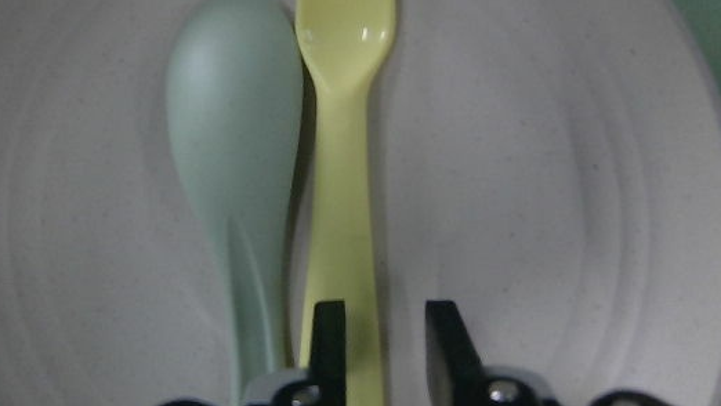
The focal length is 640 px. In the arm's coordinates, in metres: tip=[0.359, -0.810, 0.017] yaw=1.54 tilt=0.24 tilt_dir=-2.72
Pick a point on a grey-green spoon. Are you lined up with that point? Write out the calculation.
Grey-green spoon: at (235, 109)
Where the gripper would land: (385, 337)
Gap right in the picture ≈ -0.035 m
Gap up in the picture ≈ 0.058 m
Picture right, in the arm's axes = (cos(yaw), sin(yaw)) = (cos(1.54), sin(1.54)) = (0.031, 1.000)
Picture up, in the arm's axes = (-sin(yaw), cos(yaw)) = (-1.000, 0.031)
Move = gap right × picture right + gap up × picture up = -0.035 × (0.031, 1.000) + 0.058 × (-1.000, 0.031) = (-0.059, -0.033) m
Target = tip + move = (0.359, -0.810) + (-0.059, -0.033) = (0.300, -0.843) m
Length of the move = √((-0.059)² + (-0.033)²) = 0.068 m
Lined up (within 0.02 m)? 0.068 ≥ 0.02, so no
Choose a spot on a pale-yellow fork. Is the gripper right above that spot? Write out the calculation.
Pale-yellow fork: at (345, 123)
Where the gripper would land: (385, 337)
Gap right in the picture ≈ -0.008 m
Gap up in the picture ≈ 0.055 m
Picture right, in the arm's axes = (cos(yaw), sin(yaw)) = (cos(1.54), sin(1.54)) = (0.031, 1.000)
Picture up, in the arm's axes = (-sin(yaw), cos(yaw)) = (-1.000, 0.031)
Move = gap right × picture right + gap up × picture up = -0.008 × (0.031, 1.000) + 0.055 × (-1.000, 0.031) = (-0.055, -0.006) m
Target = tip + move = (0.359, -0.810) + (-0.055, -0.006) = (0.304, -0.816) m
Length of the move = √((-0.055)² + (-0.006)²) = 0.055 m
Lined up (within 0.02 m)? 0.055 ≥ 0.02, so no
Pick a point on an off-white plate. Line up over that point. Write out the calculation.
Off-white plate: at (554, 194)
Where the gripper would land: (385, 337)
Gap right in the picture ≈ 0.044 m
Gap up in the picture ≈ 0.035 m
Picture right, in the arm's axes = (cos(yaw), sin(yaw)) = (cos(1.54), sin(1.54)) = (0.031, 1.000)
Picture up, in the arm's axes = (-sin(yaw), cos(yaw)) = (-1.000, 0.031)
Move = gap right × picture right + gap up × picture up = 0.044 × (0.031, 1.000) + 0.035 × (-1.000, 0.031) = (-0.034, 0.045) m
Target = tip + move = (0.359, -0.810) + (-0.034, 0.045) = (0.325, -0.765) m
Length of the move = √((-0.034)² + 0.045²) = 0.056 m
Already lined up (within 0.02 m)? 0.056 ≥ 0.02, so no
